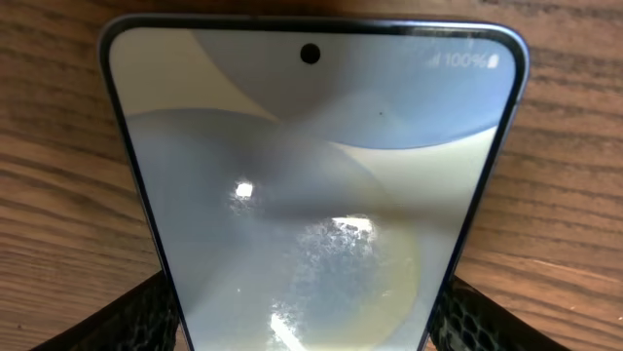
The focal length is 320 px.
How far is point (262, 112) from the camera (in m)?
0.06
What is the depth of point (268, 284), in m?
0.08
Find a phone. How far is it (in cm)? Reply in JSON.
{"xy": [314, 127], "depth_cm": 6.0}
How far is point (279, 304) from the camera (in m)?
0.09
